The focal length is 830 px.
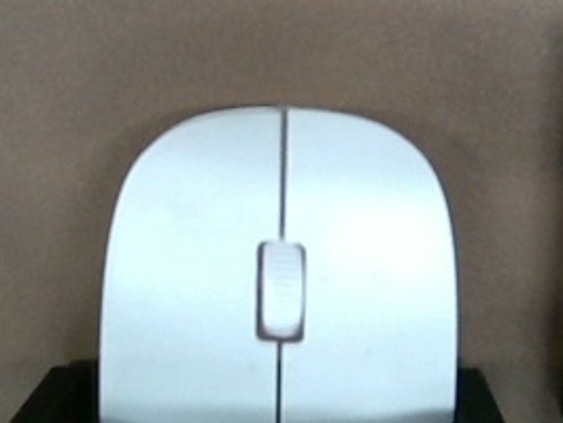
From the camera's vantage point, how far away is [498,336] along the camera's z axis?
0.153 meters

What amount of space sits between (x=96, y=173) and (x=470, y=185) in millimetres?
66

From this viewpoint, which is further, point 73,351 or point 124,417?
point 73,351

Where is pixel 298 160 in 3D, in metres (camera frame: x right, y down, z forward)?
(0.003, -0.008, 0.128)

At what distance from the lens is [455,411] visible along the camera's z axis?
14.6 centimetres

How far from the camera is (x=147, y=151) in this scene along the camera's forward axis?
130mm

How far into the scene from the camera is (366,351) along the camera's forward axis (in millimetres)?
131

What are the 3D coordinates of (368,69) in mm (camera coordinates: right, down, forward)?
(15, -24, 139)

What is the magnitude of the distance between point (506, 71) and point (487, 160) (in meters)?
0.016

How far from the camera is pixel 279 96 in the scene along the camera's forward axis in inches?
5.55

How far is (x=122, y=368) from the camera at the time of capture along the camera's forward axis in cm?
13.1

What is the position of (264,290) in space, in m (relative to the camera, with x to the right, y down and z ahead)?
(-0.002, 0.012, 0.129)

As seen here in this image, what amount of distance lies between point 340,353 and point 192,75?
5.2cm

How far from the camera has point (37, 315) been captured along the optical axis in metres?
0.153

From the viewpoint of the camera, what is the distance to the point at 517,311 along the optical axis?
15.1 centimetres

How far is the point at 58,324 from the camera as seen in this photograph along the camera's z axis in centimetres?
15.4

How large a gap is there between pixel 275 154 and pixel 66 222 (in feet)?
0.141

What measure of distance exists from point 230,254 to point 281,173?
1.5 centimetres

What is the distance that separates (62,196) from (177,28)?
36 mm

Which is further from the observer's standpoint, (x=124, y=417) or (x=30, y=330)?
(x=30, y=330)
